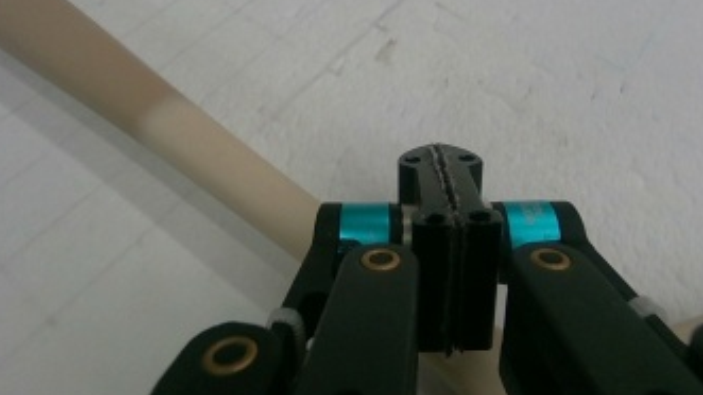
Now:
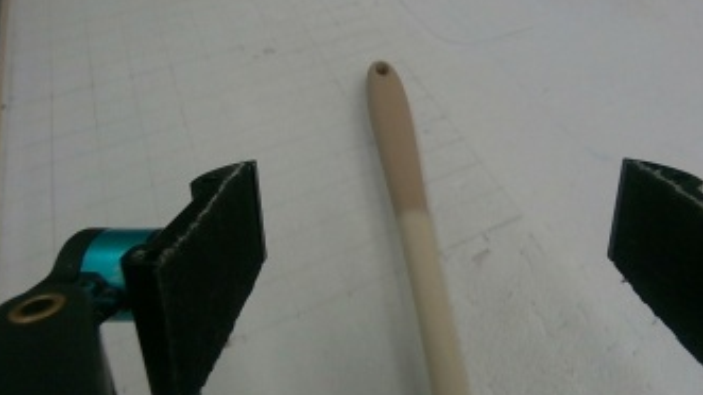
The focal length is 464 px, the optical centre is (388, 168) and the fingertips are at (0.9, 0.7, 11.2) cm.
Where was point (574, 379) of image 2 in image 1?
[572, 148]
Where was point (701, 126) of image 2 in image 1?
out of view
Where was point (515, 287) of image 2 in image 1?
[447, 72]
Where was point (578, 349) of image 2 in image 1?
[560, 112]
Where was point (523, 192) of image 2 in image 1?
out of view
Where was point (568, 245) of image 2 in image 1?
out of view
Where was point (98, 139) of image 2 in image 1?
out of view
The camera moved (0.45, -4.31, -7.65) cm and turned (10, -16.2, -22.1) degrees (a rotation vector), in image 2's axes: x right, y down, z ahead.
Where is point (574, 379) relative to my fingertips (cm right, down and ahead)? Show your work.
In image 1: (572, 148)
Lens distortion: small
Without the rotation = (572, 148) rotated by (-10, 16.2, 22.1) degrees = (727, 346)
Shift in x = 727 − 574 = 153 px
Pixels from centre = 727 − 388 = 339 px
Depth = (focal length × move right − pixels from centre × move ahead) / shift = (464 × 0.45 − 339 × (-7.65)) / 153 = (208.8 − (-2593.35)) / 153 = 2802.15 / 153 = 18.3 cm
Right of the camera = (x − centre x) × depth / focal length = (574 − 388) × 18.3 / 464 = 7.3 cm
Down from the camera = (y − centre y) × depth / focal length = (379 − 168) × 18.3 / 464 = 8.3 cm
Offset = (right, down, depth) − fingertips = (7.3, 8.3, 18.3) − (0.9, 0.7, 11.2) = (6.4, 7.6, 7.1) cm
Between the fingers? no
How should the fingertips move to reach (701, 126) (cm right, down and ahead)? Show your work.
In image 1: out of view, so can't triangulate
Estimated depth ≈ 27.6 cm
Right of the camera ≈ 18.9 cm
Down from the camera ≈ -2.6 cm
Offset = (right, down, depth) − fingertips = (18.9, -2.6, 27.6) − (0.9, 0.7, 11.2) = (18.0, -3.3, 16.4) cm
Between the fingers? no
